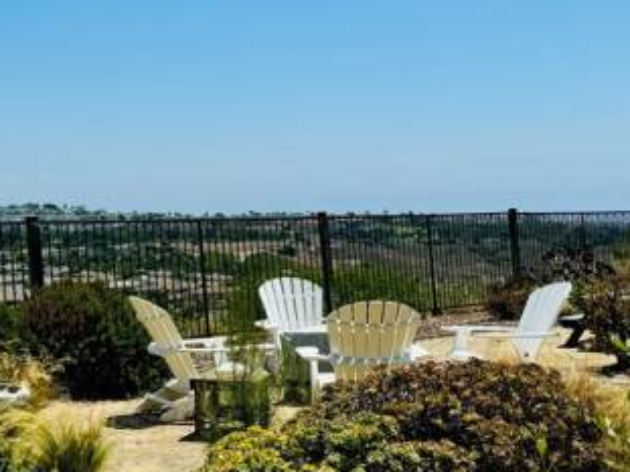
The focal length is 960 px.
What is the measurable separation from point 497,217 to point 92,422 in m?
11.9

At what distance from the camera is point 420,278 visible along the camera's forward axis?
15678 mm

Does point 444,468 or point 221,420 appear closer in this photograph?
point 444,468

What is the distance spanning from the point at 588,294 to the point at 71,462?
6.58 m

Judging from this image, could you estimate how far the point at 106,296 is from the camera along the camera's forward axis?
968 centimetres

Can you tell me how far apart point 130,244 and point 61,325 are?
295cm

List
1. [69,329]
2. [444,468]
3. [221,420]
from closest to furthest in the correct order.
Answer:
[444,468], [221,420], [69,329]

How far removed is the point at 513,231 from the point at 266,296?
7659 mm

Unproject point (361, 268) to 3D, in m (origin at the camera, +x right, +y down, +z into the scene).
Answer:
(0.68, 0.48, 14.65)

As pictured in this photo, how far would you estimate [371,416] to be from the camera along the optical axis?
555 centimetres

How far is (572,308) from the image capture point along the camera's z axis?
13.5 m

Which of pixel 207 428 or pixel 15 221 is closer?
pixel 207 428

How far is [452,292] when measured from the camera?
1637cm

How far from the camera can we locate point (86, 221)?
11.2 meters

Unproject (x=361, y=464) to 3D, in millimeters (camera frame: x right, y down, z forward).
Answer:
(229, 1183, 5079)

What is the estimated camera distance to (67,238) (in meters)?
11.2

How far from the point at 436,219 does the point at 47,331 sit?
8.38 meters

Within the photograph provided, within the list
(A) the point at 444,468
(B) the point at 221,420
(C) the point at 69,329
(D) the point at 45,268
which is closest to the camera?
(A) the point at 444,468

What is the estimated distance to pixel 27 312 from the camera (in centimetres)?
936

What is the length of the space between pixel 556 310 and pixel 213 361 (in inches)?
133

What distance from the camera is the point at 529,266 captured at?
17446 mm

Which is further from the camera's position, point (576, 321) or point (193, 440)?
point (576, 321)

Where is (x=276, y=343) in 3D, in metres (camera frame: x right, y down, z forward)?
(-0.37, 0.98, 8.83)
